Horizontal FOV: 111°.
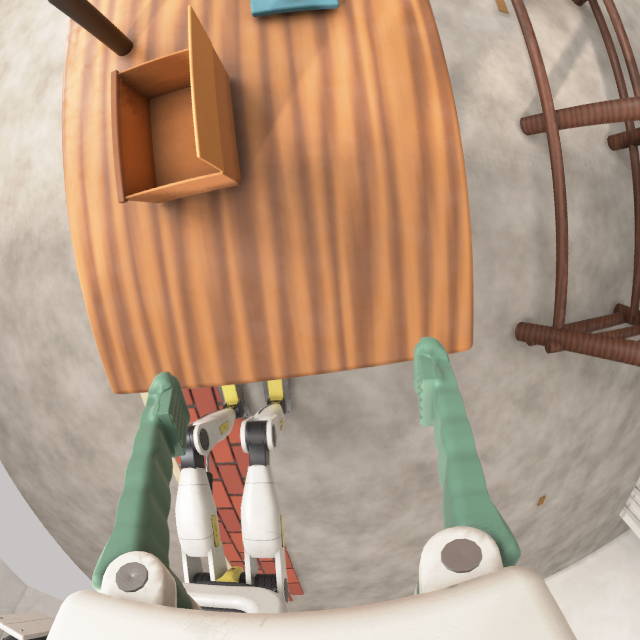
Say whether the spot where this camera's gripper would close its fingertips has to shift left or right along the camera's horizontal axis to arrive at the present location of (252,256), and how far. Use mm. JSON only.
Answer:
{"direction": "left", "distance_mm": 76}

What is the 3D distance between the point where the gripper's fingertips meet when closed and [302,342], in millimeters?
287

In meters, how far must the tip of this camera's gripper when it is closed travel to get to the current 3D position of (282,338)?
0.286

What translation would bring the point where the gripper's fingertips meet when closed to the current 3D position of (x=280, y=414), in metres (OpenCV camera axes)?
(-0.120, 0.284, 0.903)

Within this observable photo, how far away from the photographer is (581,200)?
1196 millimetres

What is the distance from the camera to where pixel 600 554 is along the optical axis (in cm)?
220.4

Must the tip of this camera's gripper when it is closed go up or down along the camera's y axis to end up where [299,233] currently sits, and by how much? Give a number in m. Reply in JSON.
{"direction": "up", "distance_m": 0.145}

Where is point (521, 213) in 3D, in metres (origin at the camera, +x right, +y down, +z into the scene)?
(0.881, -0.466, 1.214)

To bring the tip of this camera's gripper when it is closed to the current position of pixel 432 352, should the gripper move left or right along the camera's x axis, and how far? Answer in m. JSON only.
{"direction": "right", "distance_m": 0.067}

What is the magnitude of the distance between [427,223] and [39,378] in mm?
1968

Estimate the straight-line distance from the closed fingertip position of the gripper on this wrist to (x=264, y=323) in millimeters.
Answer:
285

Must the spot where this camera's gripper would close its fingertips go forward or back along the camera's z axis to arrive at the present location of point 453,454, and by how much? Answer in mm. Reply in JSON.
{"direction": "back", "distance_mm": 82}

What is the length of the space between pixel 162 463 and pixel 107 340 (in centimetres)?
42.9

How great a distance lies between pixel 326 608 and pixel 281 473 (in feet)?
5.673

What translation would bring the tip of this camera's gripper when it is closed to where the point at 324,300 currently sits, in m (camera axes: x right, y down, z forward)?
(0.018, -0.060, 0.271)

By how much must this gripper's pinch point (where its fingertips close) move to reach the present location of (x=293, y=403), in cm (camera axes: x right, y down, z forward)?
(-10.4, 33.2, 124.2)

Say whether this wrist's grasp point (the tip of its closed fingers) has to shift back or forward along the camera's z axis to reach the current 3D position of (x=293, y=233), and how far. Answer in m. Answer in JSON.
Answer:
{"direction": "forward", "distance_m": 0.243}

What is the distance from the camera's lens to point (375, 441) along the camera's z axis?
1496mm

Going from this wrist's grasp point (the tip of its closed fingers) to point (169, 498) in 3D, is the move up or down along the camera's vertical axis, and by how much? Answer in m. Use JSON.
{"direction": "down", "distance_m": 0.035}

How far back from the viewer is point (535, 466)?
1649 millimetres
